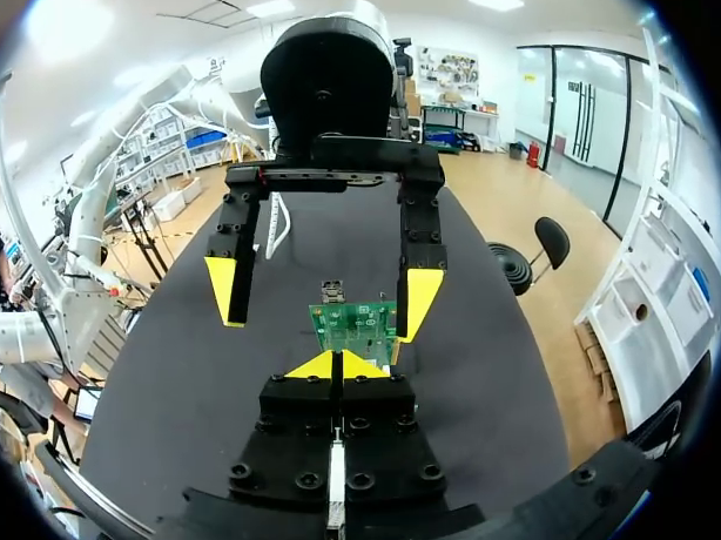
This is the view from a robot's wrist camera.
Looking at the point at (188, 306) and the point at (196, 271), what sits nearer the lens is the point at (188, 306).
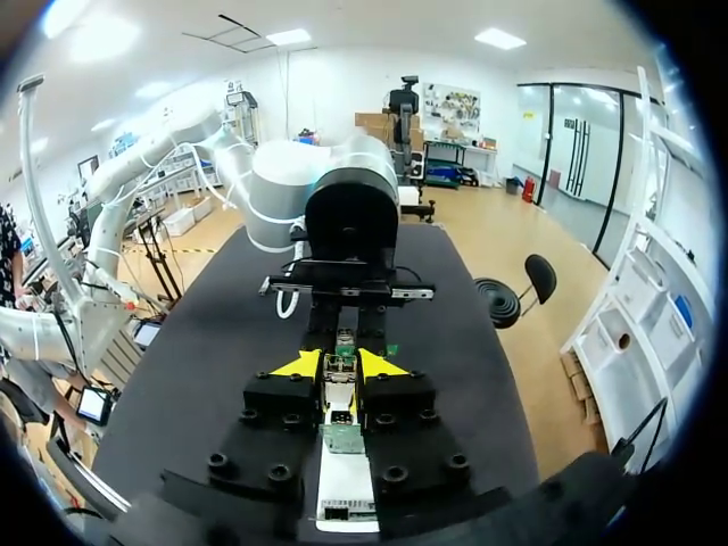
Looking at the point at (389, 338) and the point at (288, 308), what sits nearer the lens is the point at (389, 338).
